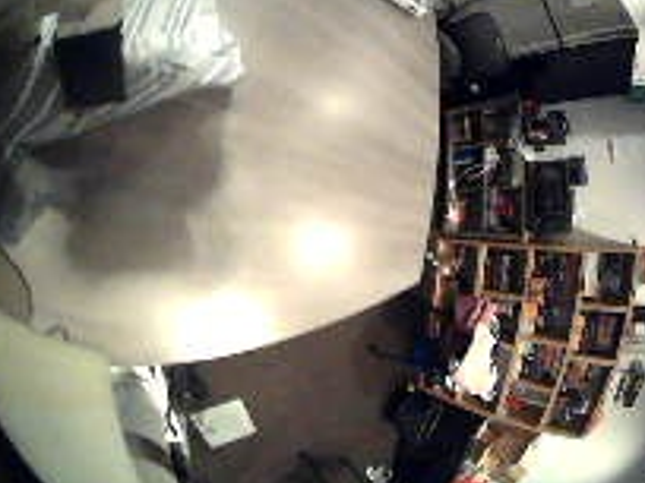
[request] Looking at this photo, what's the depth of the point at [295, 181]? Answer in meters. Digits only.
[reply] 0.322
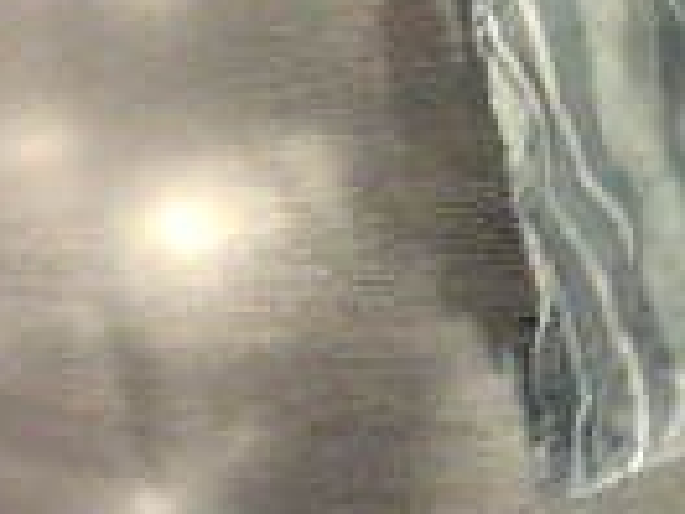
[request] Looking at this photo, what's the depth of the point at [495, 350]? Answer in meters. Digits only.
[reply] 0.122
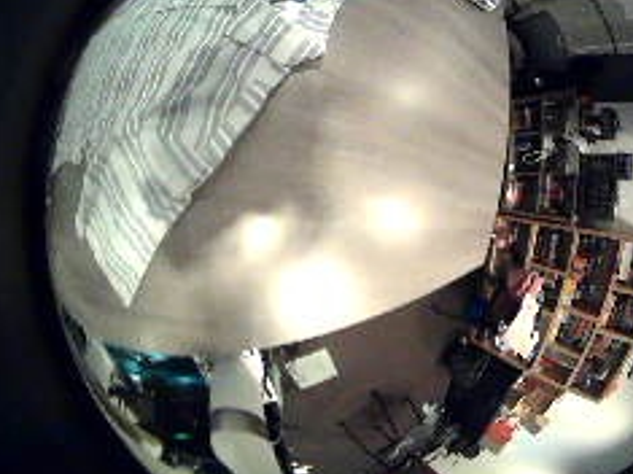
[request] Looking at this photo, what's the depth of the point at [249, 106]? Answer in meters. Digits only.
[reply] 0.201
